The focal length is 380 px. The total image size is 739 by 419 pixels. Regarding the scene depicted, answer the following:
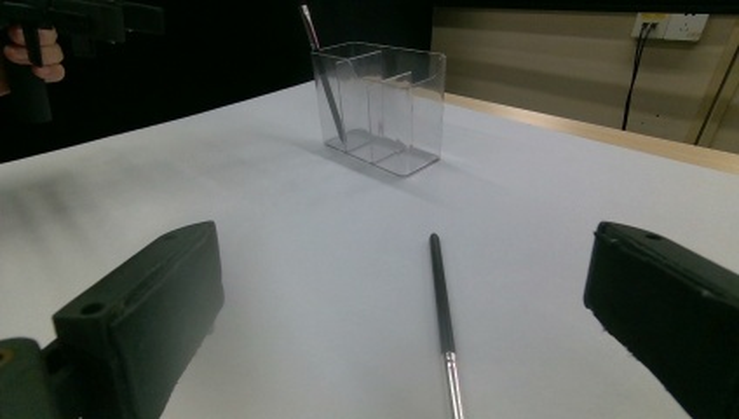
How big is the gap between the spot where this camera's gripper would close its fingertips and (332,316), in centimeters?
12.8

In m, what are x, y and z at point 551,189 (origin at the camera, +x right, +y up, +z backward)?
(0.157, 0.016, -0.323)

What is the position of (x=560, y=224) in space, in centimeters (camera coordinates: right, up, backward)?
(14.3, -1.2, -28.1)

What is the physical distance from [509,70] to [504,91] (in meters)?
0.08

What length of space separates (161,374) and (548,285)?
0.730 ft

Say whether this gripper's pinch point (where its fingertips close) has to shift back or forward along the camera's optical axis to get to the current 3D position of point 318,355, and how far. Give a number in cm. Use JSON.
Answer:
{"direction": "forward", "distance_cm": 8.9}

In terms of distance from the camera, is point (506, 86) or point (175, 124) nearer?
point (175, 124)

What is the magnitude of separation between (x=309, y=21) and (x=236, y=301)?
0.28 m

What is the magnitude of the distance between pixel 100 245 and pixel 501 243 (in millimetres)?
307

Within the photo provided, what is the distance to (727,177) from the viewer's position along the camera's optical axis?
1.051 feet

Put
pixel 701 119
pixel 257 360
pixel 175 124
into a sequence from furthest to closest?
pixel 701 119 > pixel 175 124 > pixel 257 360

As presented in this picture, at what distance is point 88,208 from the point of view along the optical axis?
34.6 cm

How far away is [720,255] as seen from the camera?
0.797ft

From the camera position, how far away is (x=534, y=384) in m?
0.18

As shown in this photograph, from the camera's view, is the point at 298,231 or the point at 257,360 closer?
the point at 257,360

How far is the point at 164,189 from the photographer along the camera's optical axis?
36.8 centimetres

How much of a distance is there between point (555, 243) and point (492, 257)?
0.05 m

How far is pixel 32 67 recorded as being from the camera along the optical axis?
0.31 meters

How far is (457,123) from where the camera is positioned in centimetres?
46.1

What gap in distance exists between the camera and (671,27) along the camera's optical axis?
3.611 ft

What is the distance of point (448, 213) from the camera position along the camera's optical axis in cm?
30.2

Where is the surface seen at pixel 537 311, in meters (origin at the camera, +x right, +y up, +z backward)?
(0.096, -0.059, -0.215)

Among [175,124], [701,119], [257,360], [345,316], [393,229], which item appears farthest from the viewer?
[701,119]

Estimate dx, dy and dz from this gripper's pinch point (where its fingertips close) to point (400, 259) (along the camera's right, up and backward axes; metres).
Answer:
(0.013, -0.028, -0.149)

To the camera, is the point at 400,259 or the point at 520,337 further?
the point at 400,259

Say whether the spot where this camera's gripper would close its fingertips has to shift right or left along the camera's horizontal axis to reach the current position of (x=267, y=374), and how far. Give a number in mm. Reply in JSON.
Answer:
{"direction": "left", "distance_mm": 61}

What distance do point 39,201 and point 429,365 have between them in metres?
0.40
